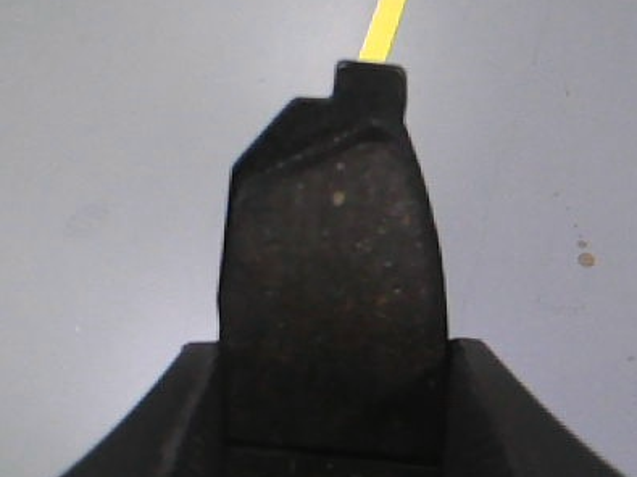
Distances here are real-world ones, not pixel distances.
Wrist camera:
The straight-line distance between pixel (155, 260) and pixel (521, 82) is 2.3 feet.
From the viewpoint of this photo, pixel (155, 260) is 4.3 feet away.
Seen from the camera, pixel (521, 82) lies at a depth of 4.5 feet.
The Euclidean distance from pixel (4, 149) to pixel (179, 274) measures 1.4 feet.
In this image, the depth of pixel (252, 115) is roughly 4.6 feet.
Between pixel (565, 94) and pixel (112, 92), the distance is 2.7 feet.
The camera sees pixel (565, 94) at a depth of 4.5 feet.
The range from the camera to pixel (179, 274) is 4.2 feet.
